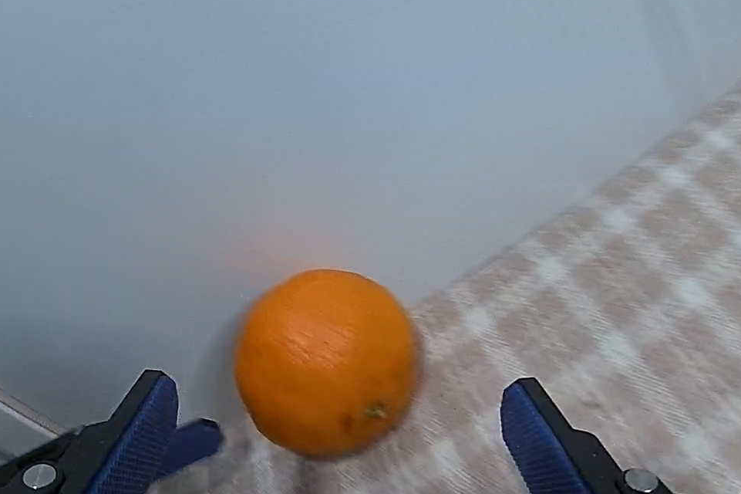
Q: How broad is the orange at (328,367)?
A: 2.8in
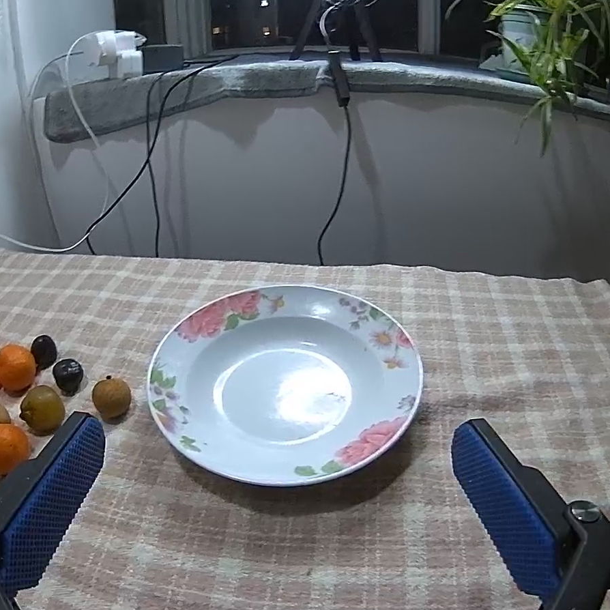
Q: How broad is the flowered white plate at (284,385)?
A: 6.8in
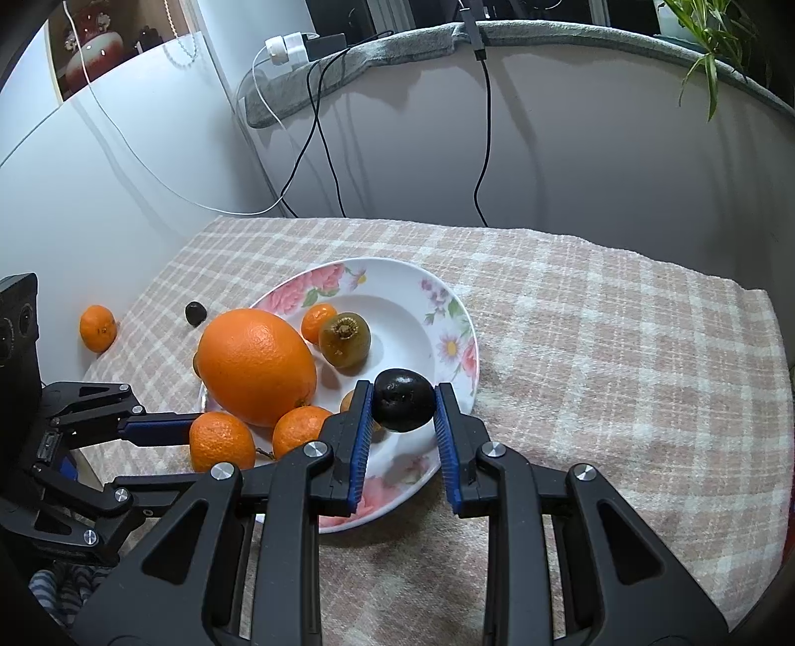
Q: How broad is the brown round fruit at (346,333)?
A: 1.3in
